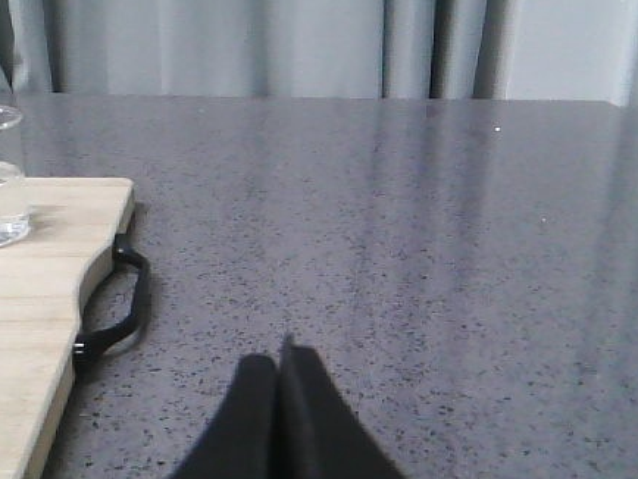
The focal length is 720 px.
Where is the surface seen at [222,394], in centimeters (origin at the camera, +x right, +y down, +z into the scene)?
(-3.8, 6.1, 28.4)

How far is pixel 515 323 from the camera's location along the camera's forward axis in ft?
1.134

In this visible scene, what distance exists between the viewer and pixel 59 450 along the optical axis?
24.9 cm

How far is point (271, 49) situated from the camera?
2.480 feet

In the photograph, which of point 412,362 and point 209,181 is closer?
point 412,362

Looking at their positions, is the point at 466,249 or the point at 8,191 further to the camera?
the point at 466,249

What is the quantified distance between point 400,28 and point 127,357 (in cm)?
54.4

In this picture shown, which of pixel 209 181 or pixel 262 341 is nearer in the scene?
pixel 262 341

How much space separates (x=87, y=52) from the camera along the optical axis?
751 millimetres

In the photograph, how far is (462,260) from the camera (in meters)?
0.407

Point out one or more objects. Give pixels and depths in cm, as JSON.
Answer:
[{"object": "black handle", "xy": [115, 306], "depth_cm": 34.1}]

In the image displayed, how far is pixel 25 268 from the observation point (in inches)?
13.11

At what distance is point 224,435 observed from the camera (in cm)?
8.7

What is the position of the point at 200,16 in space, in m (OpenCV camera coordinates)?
(-0.121, -0.227, 0.722)

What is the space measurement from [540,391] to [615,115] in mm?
516

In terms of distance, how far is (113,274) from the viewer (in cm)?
37.1

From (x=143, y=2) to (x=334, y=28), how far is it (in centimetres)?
19.9

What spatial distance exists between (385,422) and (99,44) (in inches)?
24.03
